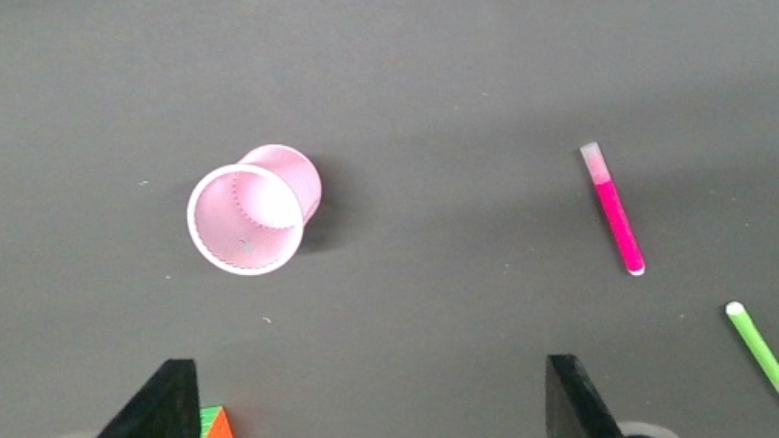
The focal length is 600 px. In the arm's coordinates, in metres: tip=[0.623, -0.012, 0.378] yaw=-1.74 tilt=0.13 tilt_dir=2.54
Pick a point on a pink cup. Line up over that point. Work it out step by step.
Pink cup: pixel (251, 206)
Where the gripper would land: (423, 154)
Gap right in the picture ~ -0.152 m
Gap up in the picture ~ -0.040 m
Picture right, in the arm's axes = (cos(yaw), sin(yaw)) = (cos(-1.74), sin(-1.74)) = (-0.168, -0.986)
Picture up, in the arm's axes = (-sin(yaw), cos(yaw)) = (0.986, -0.168)
Move = gap right * picture right + gap up * picture up = -0.152 * (-0.168, -0.986) + (-0.040) * (0.986, -0.168) = (-0.014, 0.157) m
Target = tip + move = (0.623, -0.012) + (-0.014, 0.157) = (0.609, 0.145) m
Length of the move = sqrt((-0.014)**2 + 0.157**2) = 0.158 m
Already lined up (within 0.02 m)? 0.158 >= 0.02, so no
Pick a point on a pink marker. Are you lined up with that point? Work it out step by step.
Pink marker: pixel (596, 165)
Where the gripper would land: (423, 154)
Gap right in the picture ~ 0.153 m
Gap up in the picture ~ -0.010 m
Picture right, in the arm's axes = (cos(yaw), sin(yaw)) = (cos(-1.74), sin(-1.74)) = (-0.168, -0.986)
Picture up, in the arm's axes = (-sin(yaw), cos(yaw)) = (0.986, -0.168)
Move = gap right * picture right + gap up * picture up = 0.153 * (-0.168, -0.986) + (-0.010) * (0.986, -0.168) = (-0.036, -0.149) m
Target = tip + move = (0.623, -0.012) + (-0.036, -0.149) = (0.587, -0.161) m
Length of the move = sqrt((-0.036)**2 + (-0.149)**2) = 0.153 m
Lined up (within 0.02 m)? 0.153 >= 0.02, so no
